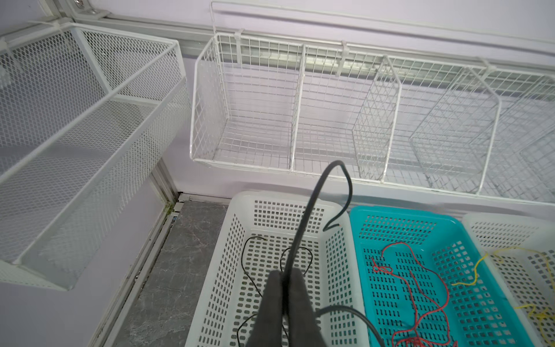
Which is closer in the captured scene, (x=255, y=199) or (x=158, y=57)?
(x=158, y=57)

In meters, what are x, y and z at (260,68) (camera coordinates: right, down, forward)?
(-0.034, -0.154, 0.311)

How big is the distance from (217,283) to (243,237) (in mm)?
131

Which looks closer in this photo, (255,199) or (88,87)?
(88,87)

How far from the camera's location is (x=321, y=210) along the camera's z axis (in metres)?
0.45

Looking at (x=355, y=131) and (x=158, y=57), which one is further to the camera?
(x=355, y=131)

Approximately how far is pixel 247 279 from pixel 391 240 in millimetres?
364

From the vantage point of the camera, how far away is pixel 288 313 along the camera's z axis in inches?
2.77

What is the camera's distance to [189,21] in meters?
0.27

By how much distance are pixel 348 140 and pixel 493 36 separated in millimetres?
230

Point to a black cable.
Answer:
(312,195)

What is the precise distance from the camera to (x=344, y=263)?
382 millimetres

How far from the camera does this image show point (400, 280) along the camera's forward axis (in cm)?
44.9

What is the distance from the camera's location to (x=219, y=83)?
12.97 inches

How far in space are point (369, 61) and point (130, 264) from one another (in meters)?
0.62

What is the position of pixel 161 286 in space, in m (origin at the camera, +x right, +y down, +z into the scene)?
(-0.252, 0.226, 0.409)

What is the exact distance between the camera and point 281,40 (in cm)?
26.4

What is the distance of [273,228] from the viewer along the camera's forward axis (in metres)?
0.49
